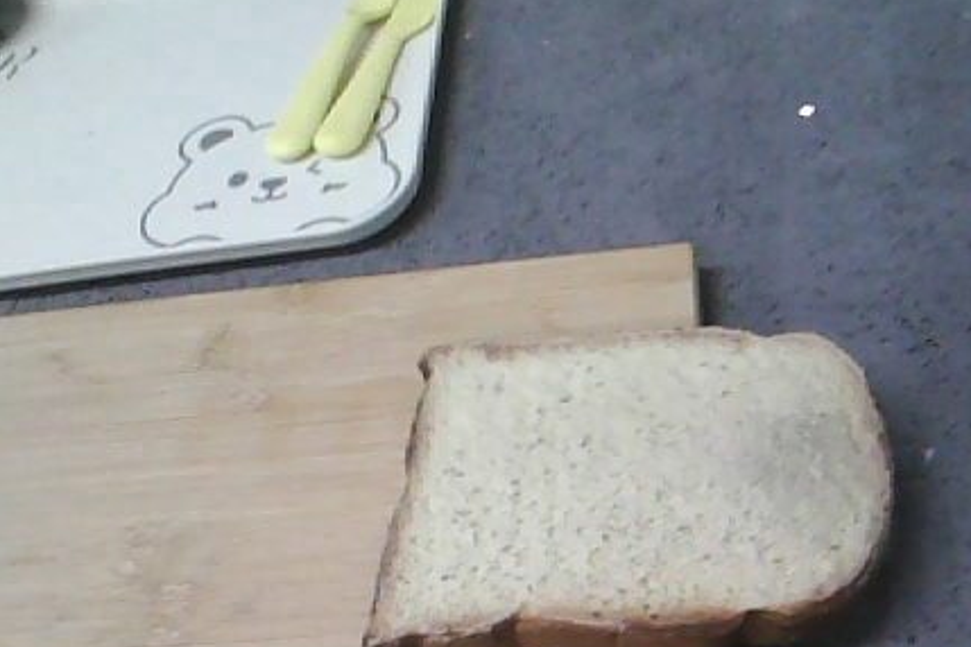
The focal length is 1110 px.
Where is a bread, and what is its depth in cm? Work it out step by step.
Pixel: (655, 498)
Endpoints: (397, 510), (890, 485)
Apparent size = √((890 - 397)² + (510 - 485)²) = 494 px
True size ≈ 13.5 cm
Distance from the camera = focal length · true size / apparent size = 1110 · 13.5 / 494 = 30.3 cm
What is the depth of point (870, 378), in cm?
35.7
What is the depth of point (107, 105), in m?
0.545
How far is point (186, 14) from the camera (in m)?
0.589
